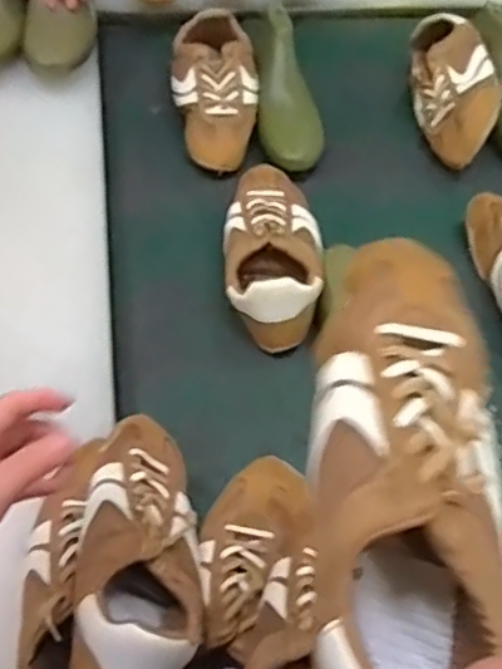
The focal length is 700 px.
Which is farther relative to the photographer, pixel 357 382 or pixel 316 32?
pixel 316 32

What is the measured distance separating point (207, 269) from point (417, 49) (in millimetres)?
490

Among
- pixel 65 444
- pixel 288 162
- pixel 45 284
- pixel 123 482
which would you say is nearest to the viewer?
pixel 65 444

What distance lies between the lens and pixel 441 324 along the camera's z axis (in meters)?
0.36

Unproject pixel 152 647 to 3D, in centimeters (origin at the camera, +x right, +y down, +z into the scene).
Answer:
(-6.3, 19.9, 42.5)

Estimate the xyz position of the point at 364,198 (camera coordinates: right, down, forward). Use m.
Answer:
(0.150, -0.177, 0.967)

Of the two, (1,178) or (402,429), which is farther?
(1,178)

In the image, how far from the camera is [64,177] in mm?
884

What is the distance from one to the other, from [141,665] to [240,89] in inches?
30.45

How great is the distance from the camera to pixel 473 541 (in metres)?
0.29

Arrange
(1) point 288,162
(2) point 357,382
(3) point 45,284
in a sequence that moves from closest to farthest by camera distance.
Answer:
(2) point 357,382 → (3) point 45,284 → (1) point 288,162

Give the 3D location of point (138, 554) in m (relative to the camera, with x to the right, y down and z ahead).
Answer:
(-0.082, 0.160, 0.493)

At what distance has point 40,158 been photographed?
89.4 cm

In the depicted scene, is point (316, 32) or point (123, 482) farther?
point (316, 32)

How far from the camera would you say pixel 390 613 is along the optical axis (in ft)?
1.05

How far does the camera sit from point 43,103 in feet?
3.08

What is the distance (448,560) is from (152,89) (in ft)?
3.03

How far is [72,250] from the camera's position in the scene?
0.82 meters

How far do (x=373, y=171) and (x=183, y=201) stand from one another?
0.900 feet

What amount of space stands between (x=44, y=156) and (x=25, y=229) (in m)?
0.12

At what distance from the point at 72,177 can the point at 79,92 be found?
15.5cm

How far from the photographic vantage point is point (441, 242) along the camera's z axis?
921 millimetres

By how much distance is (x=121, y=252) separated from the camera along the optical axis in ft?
2.75
